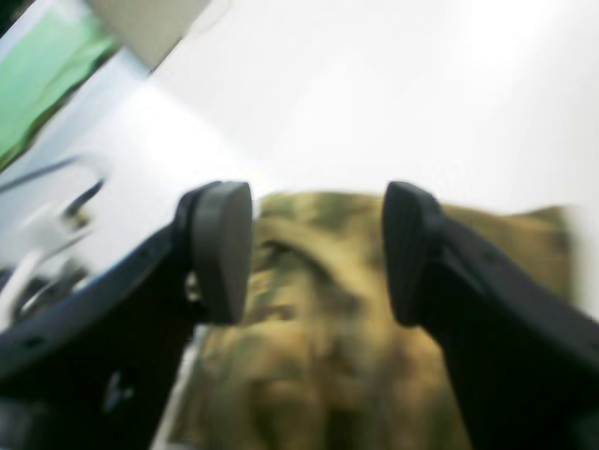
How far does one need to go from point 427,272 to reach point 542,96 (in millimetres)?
271

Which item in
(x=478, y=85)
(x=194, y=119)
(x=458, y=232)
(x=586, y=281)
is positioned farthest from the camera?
(x=194, y=119)

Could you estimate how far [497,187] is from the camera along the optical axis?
0.250 m

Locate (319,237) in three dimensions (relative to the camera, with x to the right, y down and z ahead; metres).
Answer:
(0.014, 0.008, 0.224)

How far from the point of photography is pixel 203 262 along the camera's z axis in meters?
0.088

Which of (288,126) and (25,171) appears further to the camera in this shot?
(25,171)

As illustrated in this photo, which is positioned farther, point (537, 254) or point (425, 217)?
point (537, 254)

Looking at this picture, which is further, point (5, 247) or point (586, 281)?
point (5, 247)

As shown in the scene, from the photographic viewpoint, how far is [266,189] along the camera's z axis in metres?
0.351

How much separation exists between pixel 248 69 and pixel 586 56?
0.365 m

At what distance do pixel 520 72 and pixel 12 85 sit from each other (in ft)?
3.531

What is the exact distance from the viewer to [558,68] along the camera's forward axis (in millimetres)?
268

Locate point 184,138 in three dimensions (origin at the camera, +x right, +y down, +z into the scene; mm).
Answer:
(-149, -113, 452)

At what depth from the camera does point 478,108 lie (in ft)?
0.933

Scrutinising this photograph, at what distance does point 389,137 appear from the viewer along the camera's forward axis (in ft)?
1.022

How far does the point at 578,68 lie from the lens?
260mm

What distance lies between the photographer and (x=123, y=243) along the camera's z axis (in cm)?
41.0

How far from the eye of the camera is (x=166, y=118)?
493 millimetres

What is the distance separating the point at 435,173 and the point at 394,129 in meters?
0.064

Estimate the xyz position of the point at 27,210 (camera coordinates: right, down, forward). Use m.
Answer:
(-0.426, -0.022, 0.550)

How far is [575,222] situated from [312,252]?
0.175m

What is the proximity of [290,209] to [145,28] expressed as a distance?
483mm

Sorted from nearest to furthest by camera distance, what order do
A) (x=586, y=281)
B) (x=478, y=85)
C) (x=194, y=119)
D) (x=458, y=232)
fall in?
(x=458, y=232) → (x=586, y=281) → (x=478, y=85) → (x=194, y=119)
